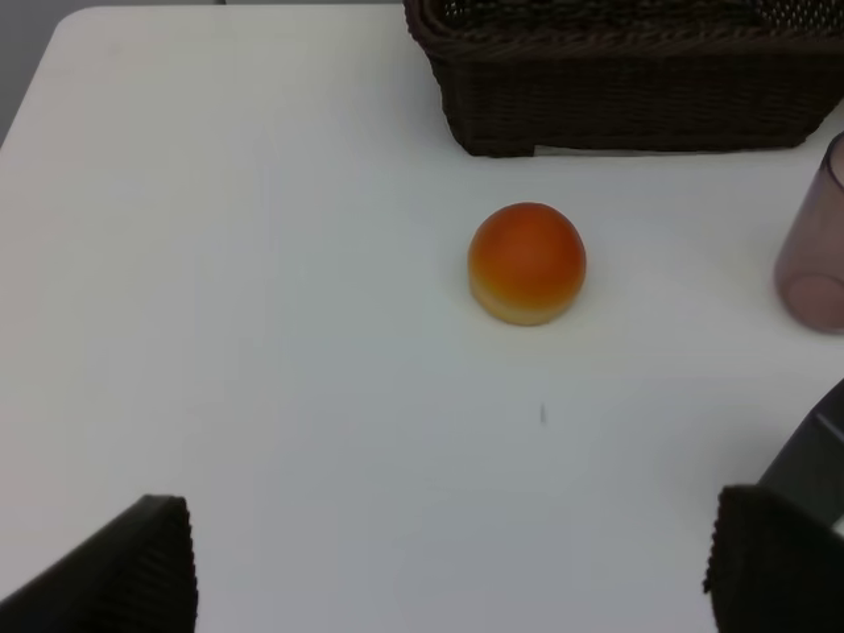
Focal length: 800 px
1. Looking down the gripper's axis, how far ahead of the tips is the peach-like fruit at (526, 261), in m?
0.300 m
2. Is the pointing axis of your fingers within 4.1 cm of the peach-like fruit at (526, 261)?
no
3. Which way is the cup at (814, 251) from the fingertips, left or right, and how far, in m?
right by 0.195 m
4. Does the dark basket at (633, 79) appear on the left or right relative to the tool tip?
right
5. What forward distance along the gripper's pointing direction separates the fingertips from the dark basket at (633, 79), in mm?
378 mm
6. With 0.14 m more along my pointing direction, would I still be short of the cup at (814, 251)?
yes
